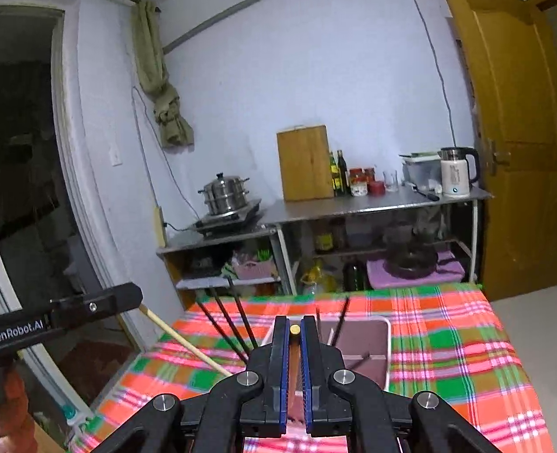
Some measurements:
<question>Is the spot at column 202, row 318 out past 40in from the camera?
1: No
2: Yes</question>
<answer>1: No</answer>
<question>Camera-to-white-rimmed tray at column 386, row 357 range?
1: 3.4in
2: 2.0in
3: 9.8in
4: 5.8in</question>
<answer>3: 9.8in</answer>
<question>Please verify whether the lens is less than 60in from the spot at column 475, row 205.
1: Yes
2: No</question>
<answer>1: Yes</answer>
